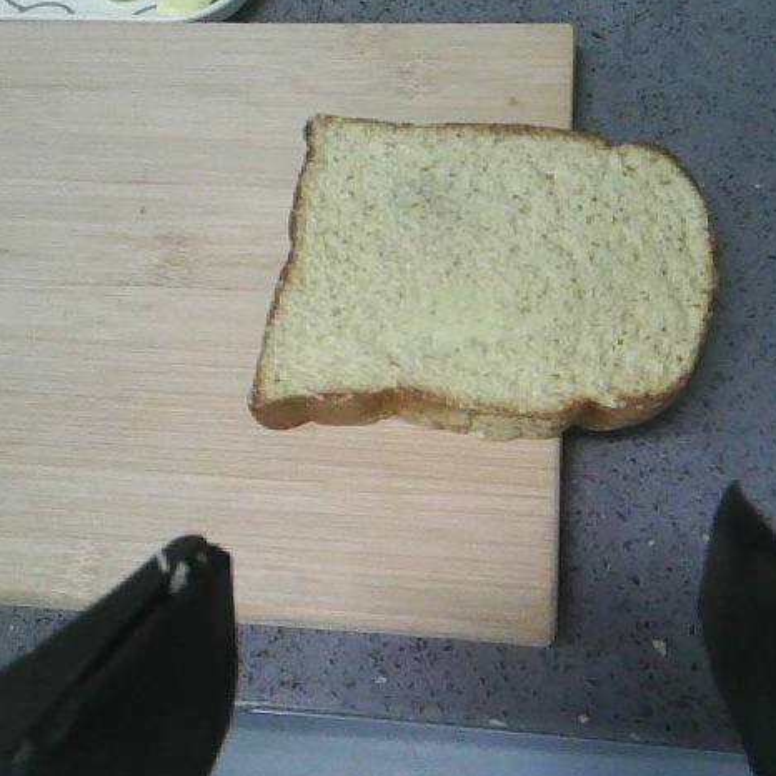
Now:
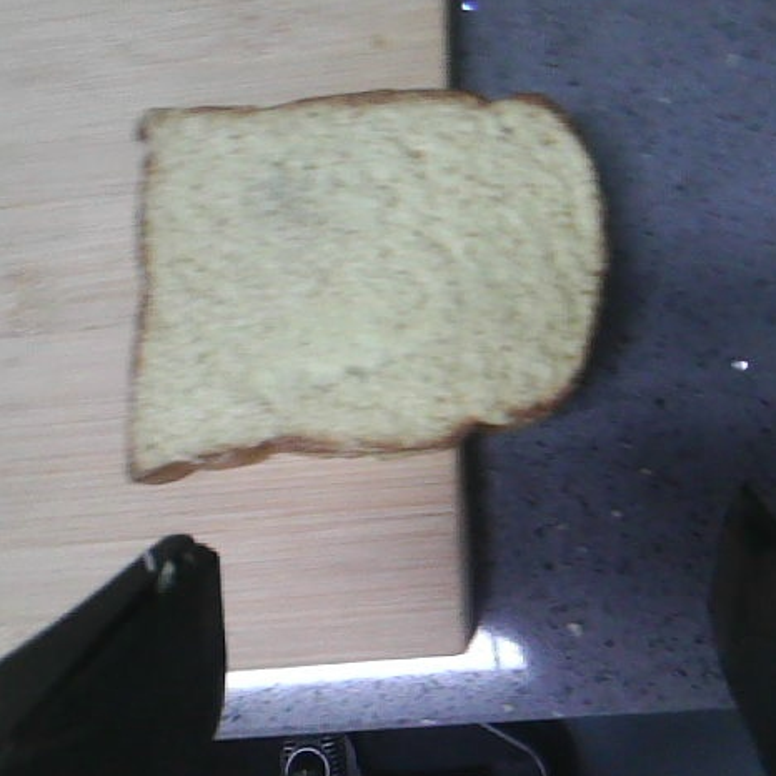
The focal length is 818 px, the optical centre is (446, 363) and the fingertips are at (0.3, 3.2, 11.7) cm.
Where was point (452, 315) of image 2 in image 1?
[572, 307]
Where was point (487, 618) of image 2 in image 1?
[568, 622]
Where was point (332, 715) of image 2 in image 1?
[395, 698]
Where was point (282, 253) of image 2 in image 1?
[421, 238]
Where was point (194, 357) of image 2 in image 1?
[329, 310]
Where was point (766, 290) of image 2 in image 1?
out of view
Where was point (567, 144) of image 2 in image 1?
[681, 184]
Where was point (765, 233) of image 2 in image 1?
out of view
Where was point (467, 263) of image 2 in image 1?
[588, 266]
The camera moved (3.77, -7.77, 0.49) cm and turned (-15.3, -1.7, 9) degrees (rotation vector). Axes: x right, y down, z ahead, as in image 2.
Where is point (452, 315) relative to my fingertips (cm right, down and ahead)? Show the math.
Same point in image 1: (572, 307)
Lens distortion: small
Corrected for the turn = (572, 307) rotated by (15.3, 1.7, -9) degrees = (576, 55)
Shift in y = 55 - 315 = -260 px
Pixels from centre = 55 - 363 = -308 px
Depth = (focal length * move down - pixels from centre * move ahead) / shift = (818 * (-7.77) - (-308) * 0.49) / (-260) = (-6355.86 - (-150.92)) / (-260) = -6204.94 / (-260) = 23.9 cm
Right of the camera = (x - centre x) * depth / focal length = (452 - 446) * 23.9 / 818 = 0.2 cm
Down from the camera = (y - centre y) * depth / focal length = (315 - 363) * 23.9 / 818 = -1.4 cm
Offset = (right, down, depth) - fingertips = (0.2, -1.4, 23.9) - (0.3, 3.2, 11.7) = (-0.1, -4.6, 12.2) cm
Would closing now pinch that exact spot? no
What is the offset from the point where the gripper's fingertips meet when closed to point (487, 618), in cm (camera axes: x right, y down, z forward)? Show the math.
Same point in image 1: (568, 622)
Lens distortion: small
Corrected for the turn = (568, 622) rotated by (15.3, 1.7, -9) degrees = (608, 374)
Shift in y = 374 - 618 = -244 px
Pixels from centre = 374 - 363 = 11 px
Depth = (focal length * move down - pixels from centre * move ahead) / shift = (818 * (-7.77) - 11 * 0.49) / (-244) = (-6355.86 - 5.39) / (-244) = -6361.25 / (-244) = 26.1 cm
Right of the camera = (x - centre x) * depth / focal length = (487 - 446) * 26.1 / 818 = 1.3 cm
Down from the camera = (y - centre y) * depth / focal length = (618 - 363) * 26.1 / 818 = 8.1 cm
Offset = (right, down, depth) - fingertips = (1.3, 8.1, 26.1) - (0.3, 3.2, 11.7) = (1.0, 4.9, 14.4) cm
Would closing now pinch that exact spot? no
